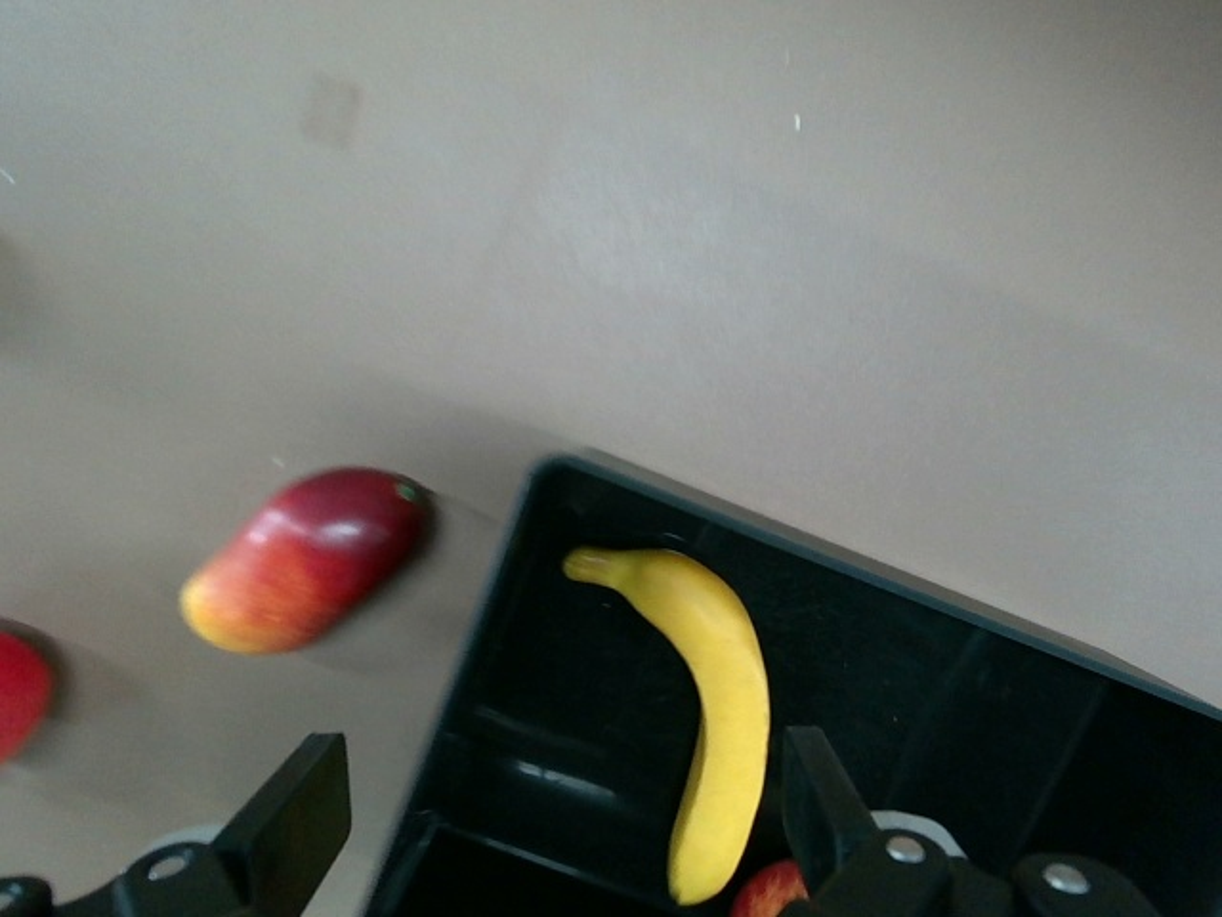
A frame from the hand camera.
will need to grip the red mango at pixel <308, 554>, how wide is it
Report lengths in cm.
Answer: 6.1 centimeters.
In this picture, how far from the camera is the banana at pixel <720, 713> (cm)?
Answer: 34.7 centimeters.
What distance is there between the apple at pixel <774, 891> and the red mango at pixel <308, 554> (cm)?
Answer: 27.6 centimeters.
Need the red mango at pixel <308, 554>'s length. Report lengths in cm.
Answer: 11.5 centimeters.
